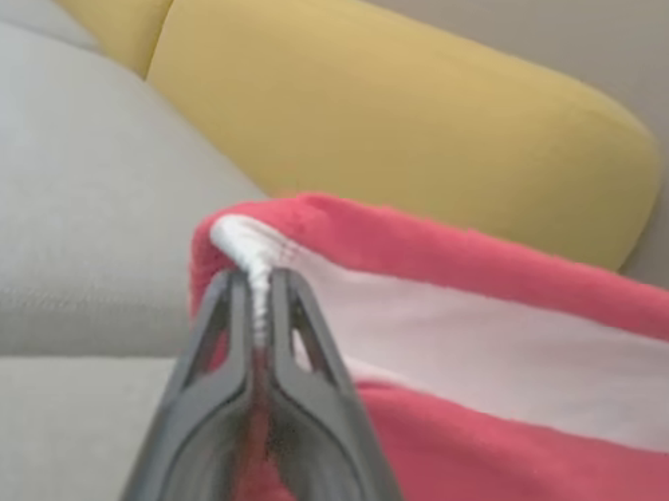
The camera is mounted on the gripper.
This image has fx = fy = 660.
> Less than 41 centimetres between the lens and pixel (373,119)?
no
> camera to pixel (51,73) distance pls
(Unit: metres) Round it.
Its depth is about 1.08 metres.
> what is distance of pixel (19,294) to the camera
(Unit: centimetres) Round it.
It's about 53 centimetres away.
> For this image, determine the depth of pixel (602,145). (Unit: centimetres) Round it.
I'd say 83 centimetres.
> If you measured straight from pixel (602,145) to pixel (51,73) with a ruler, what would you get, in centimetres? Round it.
Close to 87 centimetres.
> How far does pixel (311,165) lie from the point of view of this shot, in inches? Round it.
About 42 inches from the camera.
